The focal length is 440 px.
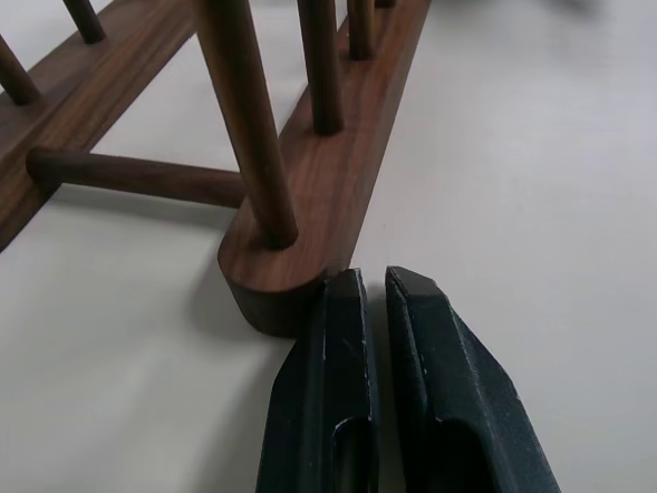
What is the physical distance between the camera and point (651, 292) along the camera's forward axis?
4.13 inches

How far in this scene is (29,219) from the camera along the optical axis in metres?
0.133

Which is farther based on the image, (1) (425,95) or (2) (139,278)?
(1) (425,95)

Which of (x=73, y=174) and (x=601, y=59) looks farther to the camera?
(x=601, y=59)

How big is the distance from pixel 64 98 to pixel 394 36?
0.109 metres

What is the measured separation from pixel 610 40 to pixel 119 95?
19.6cm

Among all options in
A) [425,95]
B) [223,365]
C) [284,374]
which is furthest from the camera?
[425,95]

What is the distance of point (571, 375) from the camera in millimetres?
94

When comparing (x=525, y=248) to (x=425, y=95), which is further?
(x=425, y=95)

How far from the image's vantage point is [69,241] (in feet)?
0.416

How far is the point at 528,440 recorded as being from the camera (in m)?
0.058

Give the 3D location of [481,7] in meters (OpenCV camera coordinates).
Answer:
(0.071, -0.111, 0.202)

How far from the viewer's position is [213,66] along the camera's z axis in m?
0.061

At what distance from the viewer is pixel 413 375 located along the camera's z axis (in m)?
0.068

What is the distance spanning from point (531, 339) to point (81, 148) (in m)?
0.147

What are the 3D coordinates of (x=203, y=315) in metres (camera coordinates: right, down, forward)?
(-0.031, 0.017, 0.109)

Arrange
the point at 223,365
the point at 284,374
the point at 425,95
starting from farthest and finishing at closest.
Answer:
1. the point at 425,95
2. the point at 223,365
3. the point at 284,374

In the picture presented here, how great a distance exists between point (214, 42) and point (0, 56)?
0.112 metres

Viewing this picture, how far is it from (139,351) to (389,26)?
0.127 m

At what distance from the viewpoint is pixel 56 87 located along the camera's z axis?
0.146 meters

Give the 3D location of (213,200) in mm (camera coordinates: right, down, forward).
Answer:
(-29, -12, 113)

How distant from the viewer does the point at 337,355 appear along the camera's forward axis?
69mm

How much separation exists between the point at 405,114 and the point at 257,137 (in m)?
0.099
